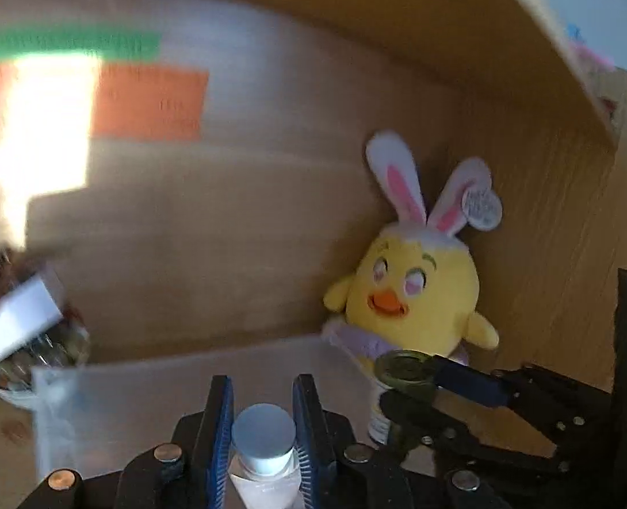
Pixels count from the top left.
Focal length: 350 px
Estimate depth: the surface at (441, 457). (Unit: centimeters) 12.8 centimeters
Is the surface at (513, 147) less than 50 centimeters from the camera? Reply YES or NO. YES
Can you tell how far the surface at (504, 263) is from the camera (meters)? 0.372 meters
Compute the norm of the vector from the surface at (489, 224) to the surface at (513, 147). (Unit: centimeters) 9.9 centimeters
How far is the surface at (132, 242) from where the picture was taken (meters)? 0.285 meters
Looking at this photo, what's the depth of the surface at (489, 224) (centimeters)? 36.9 centimeters
